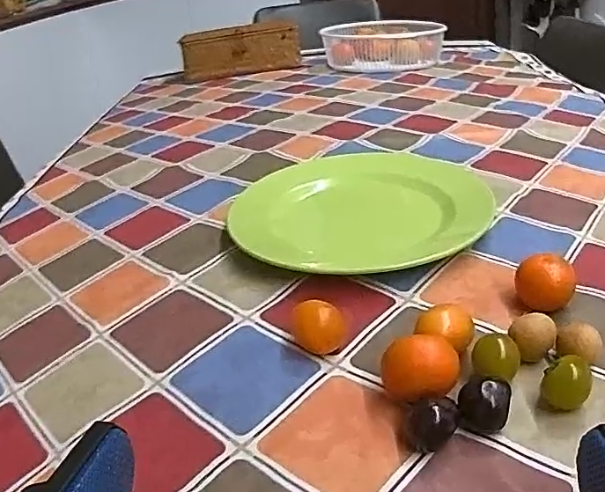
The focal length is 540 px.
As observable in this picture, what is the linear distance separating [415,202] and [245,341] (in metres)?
0.211

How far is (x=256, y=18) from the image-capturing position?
4.690ft

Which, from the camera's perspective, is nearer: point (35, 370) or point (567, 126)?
point (35, 370)

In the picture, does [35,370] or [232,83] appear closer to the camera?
[35,370]

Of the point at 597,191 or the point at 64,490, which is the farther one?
the point at 597,191

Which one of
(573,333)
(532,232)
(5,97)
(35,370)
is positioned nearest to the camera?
(573,333)

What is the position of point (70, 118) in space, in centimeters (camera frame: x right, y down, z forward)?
(-85.6, -47.1, 182.9)

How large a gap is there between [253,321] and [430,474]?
0.161m

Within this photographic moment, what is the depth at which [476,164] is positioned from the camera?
54.3 cm

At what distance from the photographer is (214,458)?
0.832ft

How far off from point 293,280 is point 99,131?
2.032ft

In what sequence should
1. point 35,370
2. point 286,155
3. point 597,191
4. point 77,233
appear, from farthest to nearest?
point 286,155, point 77,233, point 597,191, point 35,370

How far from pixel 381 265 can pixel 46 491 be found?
29.4cm

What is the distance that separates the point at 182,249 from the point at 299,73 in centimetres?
70.7

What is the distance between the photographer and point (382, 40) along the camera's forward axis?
0.985 m

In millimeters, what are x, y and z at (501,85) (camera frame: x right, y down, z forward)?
(325, -271, 830)

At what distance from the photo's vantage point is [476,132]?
63.4 cm

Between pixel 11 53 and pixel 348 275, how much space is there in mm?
1514

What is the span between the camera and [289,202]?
48.6 centimetres

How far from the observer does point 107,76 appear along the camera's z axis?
6.821 feet

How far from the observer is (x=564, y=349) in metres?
0.267

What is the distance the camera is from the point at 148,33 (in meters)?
2.016

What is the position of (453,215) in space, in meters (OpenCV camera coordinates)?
(0.121, -0.025, 0.425)
